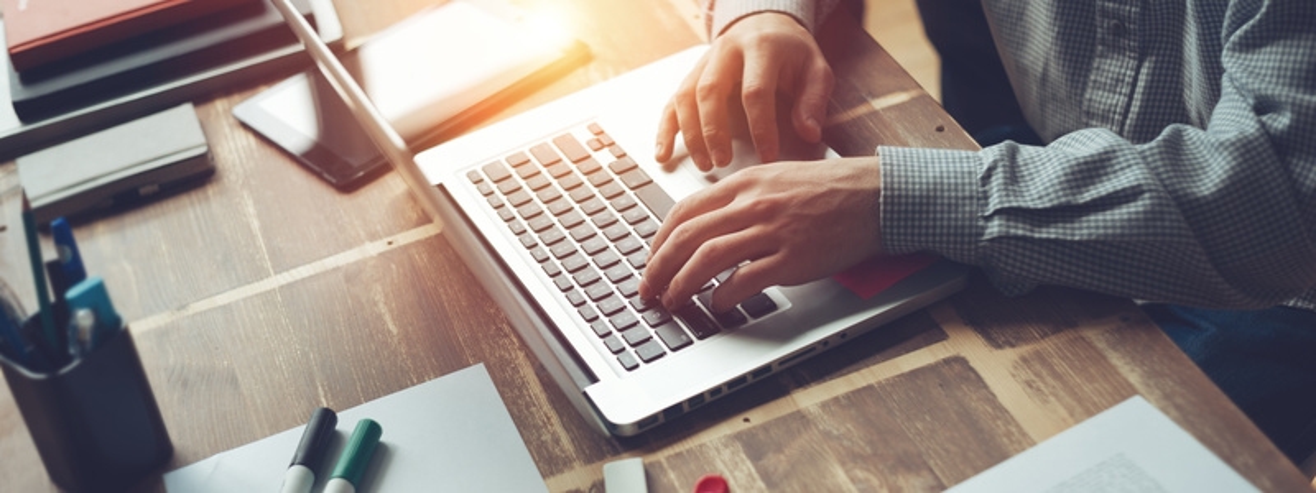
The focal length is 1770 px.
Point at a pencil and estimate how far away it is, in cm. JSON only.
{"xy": [38, 275], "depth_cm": 118.4}
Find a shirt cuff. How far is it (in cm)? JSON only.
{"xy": [931, 202], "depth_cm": 137.6}
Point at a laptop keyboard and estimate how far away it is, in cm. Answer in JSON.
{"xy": [602, 242], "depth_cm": 143.2}
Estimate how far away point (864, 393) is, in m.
1.316
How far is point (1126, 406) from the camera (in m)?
1.276
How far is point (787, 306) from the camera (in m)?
1.365
